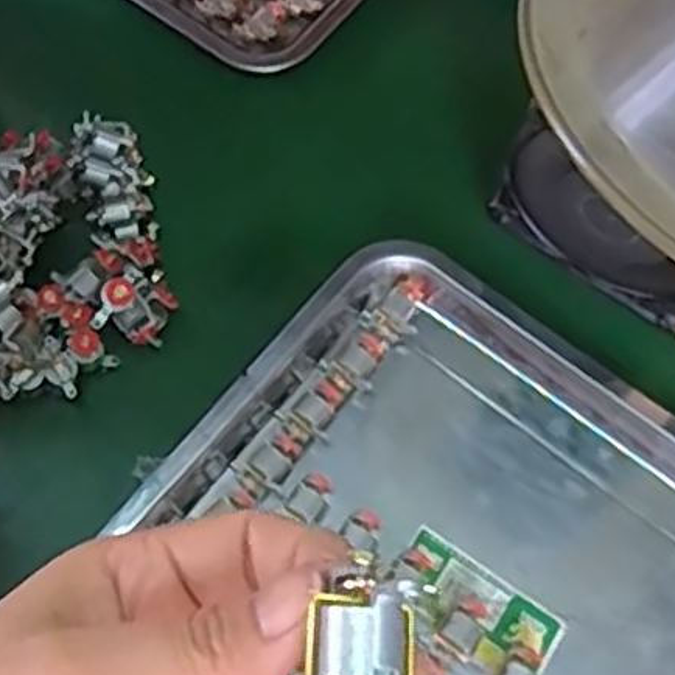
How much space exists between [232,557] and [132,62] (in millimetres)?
456

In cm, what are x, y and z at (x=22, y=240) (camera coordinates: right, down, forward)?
(-16.9, -5.2, 51.8)

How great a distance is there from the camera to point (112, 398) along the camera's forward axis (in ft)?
1.763

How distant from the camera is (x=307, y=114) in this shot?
61.8 cm

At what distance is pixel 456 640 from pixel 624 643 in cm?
8.3

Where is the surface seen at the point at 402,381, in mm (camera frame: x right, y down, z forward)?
(33, 22, 546)

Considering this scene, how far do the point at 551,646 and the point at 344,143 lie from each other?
30.0 cm

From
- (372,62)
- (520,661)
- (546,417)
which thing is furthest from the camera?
(372,62)

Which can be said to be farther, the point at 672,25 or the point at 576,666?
the point at 576,666

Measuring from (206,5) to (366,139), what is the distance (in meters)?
0.141

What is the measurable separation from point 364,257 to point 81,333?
0.522 feet

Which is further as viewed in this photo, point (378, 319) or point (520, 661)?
point (378, 319)

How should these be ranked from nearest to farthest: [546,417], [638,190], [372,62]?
[638,190], [546,417], [372,62]

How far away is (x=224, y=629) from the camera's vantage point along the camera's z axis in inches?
7.90

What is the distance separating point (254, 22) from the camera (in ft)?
2.048

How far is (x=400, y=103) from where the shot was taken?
0.614 m

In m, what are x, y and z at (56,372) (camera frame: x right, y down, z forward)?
(-0.144, 0.018, 0.505)

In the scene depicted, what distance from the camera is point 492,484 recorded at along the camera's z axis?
20.74 inches

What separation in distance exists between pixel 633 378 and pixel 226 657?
437mm

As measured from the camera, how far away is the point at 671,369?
58.2cm

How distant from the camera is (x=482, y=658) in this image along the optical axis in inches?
19.35

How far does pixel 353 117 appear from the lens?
0.616 meters
